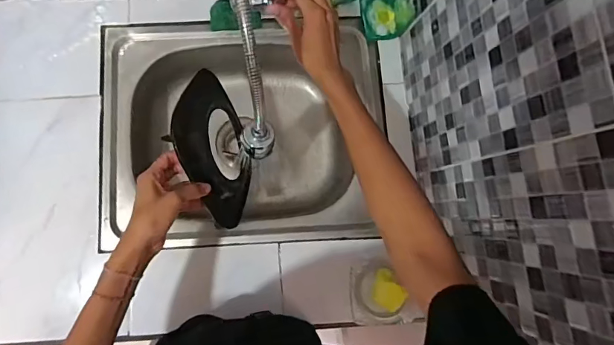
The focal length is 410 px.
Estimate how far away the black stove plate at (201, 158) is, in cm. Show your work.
Endpoints: (201, 69), (232, 228)
True span: about 24.8 cm
Apparent span = sqrt((232 - 201)^2 + (228 - 69)^2) = 162 px
Depth = focal length * true span / apparent span = 410 * 24.8 / 162 = 62.8 cm
